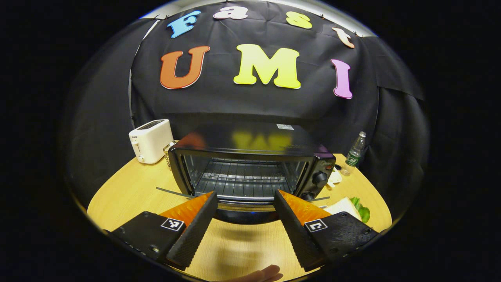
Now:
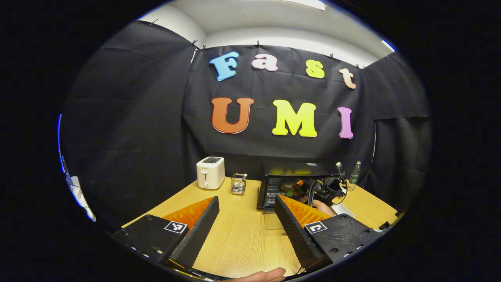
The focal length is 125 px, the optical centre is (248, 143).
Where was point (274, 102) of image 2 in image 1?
[239, 47]
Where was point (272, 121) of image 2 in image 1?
[234, 68]
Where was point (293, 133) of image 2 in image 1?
[265, 82]
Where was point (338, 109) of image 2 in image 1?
[331, 60]
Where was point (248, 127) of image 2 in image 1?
[201, 77]
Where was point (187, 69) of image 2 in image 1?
[142, 38]
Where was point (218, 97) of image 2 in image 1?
[168, 53]
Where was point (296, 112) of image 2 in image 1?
[269, 57]
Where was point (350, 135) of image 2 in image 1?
[349, 95]
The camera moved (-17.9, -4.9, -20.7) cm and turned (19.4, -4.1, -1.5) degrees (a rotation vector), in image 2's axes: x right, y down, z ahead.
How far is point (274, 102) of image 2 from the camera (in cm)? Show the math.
Same point in image 1: (239, 47)
Lens distortion: too large to triangulate
Depth by eye: about 79.4 cm
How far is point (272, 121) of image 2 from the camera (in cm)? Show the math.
Same point in image 1: (234, 68)
Lens distortion: too large to triangulate
Depth by eye: about 79.6 cm
